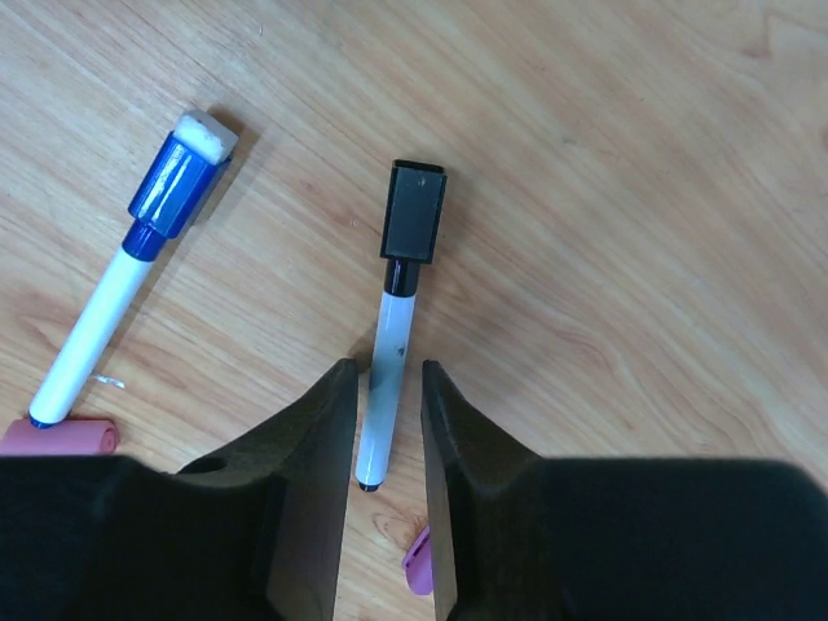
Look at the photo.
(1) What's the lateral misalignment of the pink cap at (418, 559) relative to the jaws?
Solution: Right 0.4 in.
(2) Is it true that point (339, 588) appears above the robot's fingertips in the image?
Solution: No.
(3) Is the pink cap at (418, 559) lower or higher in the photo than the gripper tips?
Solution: Lower.
